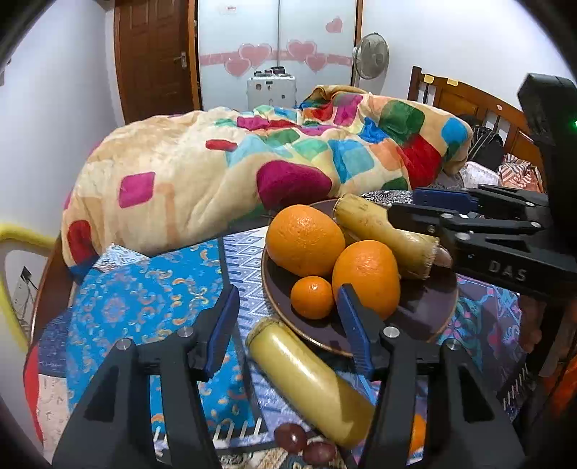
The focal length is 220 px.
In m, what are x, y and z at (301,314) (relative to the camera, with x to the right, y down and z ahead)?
(0.009, 0.061, 0.158)

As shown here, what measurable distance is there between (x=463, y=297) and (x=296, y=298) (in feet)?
0.607

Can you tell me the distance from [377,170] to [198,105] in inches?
67.27

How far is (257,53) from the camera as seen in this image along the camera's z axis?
140.3 centimetres

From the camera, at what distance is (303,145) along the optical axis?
0.524m

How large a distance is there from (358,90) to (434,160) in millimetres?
576

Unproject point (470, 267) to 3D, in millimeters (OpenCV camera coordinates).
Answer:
(84, 16, 76)

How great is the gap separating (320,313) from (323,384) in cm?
5.3

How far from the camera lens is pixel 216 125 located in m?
0.658

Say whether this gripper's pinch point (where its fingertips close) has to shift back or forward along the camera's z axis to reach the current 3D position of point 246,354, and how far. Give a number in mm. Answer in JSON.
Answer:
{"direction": "forward", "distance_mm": 22}

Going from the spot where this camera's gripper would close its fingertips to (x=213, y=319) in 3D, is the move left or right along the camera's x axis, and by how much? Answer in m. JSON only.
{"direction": "left", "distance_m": 0.032}

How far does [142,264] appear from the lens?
0.212m

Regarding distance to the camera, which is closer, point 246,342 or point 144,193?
point 246,342

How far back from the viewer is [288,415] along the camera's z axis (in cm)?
11.5

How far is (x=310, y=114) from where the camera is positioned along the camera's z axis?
2.987 feet

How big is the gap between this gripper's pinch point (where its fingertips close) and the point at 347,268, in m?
0.041

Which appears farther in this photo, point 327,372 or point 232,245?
point 232,245

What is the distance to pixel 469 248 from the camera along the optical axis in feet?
0.247

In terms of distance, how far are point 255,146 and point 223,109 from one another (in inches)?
21.65

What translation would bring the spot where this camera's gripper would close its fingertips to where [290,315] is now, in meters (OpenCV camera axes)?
(0.001, 0.028, 0.030)

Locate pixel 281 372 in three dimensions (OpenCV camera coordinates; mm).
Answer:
(-5, 87, 119)

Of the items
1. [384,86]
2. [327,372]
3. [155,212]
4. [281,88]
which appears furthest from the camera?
[384,86]

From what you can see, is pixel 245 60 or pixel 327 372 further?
pixel 245 60

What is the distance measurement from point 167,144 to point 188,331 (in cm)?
60.7

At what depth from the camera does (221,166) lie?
44.0cm

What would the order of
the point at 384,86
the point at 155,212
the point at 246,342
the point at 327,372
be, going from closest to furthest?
the point at 327,372 < the point at 246,342 < the point at 155,212 < the point at 384,86

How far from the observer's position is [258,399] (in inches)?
4.88
